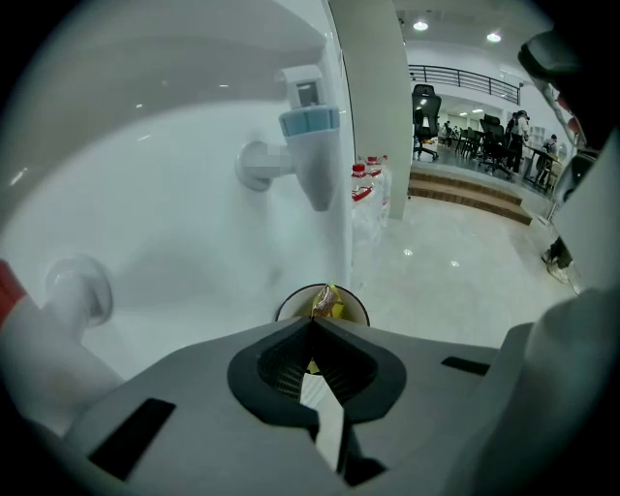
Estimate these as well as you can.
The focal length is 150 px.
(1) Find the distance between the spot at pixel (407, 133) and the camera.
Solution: 76.8 centimetres.
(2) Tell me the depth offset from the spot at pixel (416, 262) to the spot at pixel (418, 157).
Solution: 137.3 centimetres.
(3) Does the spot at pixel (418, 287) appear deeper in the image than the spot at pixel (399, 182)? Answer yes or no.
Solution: No.
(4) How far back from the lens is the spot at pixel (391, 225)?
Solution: 115.0 centimetres.
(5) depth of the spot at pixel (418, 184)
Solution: 155.9 centimetres.
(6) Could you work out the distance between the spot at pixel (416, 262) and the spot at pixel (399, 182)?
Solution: 64.4 centimetres.
